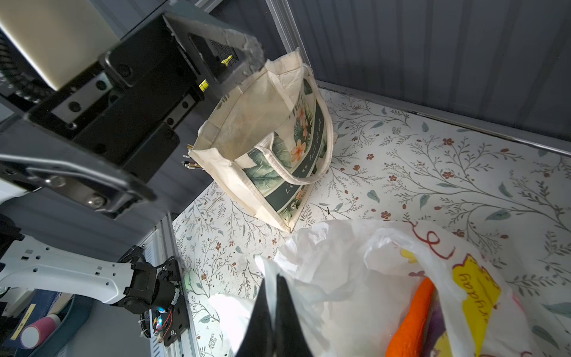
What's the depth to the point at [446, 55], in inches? 15.4 in
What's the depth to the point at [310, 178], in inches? 15.3 in
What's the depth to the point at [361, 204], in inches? 16.8 in
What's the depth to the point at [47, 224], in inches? 23.1 in
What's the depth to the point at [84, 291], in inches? 15.0 in
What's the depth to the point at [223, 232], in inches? 22.8 in
